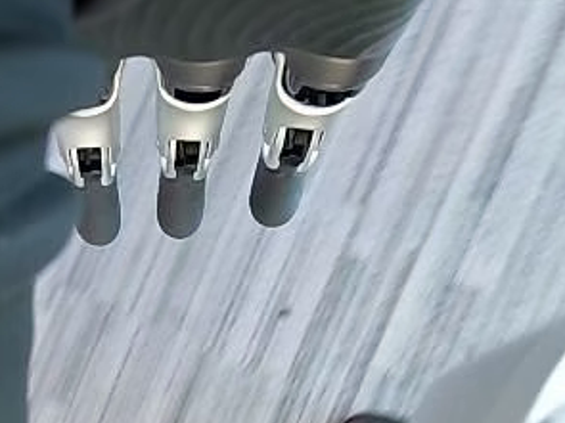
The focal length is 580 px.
Would you say the point at (217, 339) lies more than 90 centimeters from where the camera is? (Y/N)
N.
What's the distance to the point at (213, 29) from the camera position?
About 8 centimeters.
How far into the scene is the point at (516, 192), counting from the camera?
About 55 centimeters.
How far from the camera would you say the point at (389, 29) is?
About 10 centimeters.
please estimate depth for the point at (90, 297)
About 68 centimeters.
Looking at this photo, what's the depth of the point at (108, 8)?
About 7 centimeters.
